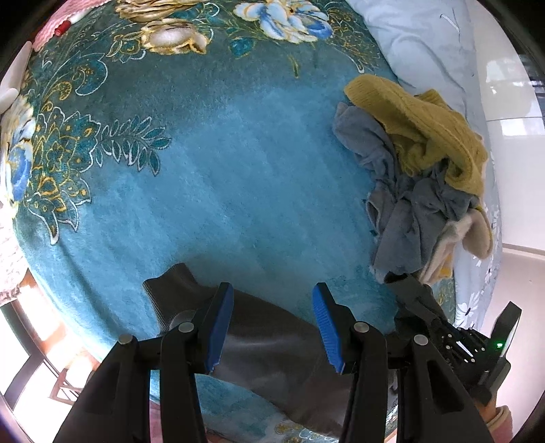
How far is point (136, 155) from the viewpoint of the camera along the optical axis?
184 mm

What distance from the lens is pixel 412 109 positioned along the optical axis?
17.8cm

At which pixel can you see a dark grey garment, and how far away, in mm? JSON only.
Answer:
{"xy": [272, 344], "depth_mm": 223}

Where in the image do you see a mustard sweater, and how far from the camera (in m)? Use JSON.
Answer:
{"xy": [419, 125], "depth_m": 0.179}

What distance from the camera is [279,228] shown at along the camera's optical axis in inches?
9.83

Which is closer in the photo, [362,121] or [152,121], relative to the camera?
[152,121]

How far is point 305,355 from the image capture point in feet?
0.816

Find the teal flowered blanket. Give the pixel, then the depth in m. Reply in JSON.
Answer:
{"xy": [211, 184], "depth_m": 0.218}

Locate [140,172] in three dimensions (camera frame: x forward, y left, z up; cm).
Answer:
(18.8, 14.1, 6.5)

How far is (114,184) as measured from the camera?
0.178 m

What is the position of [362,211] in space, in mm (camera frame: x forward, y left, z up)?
(293, -138, 33)

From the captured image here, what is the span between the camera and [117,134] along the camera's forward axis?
0.171 metres

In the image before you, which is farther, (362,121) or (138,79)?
(362,121)

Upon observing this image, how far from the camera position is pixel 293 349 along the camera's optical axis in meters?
0.238

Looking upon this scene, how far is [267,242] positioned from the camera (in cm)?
24.6

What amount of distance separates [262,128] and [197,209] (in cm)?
12.3

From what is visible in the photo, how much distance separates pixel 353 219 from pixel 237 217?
0.168 m

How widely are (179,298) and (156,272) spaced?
0.137 feet

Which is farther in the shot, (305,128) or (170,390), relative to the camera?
(305,128)

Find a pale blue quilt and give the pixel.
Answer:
(425,44)

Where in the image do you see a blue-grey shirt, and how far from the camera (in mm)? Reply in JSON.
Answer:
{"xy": [408, 204], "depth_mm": 264}

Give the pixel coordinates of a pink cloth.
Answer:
(57,24)

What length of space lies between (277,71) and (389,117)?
6.83 inches
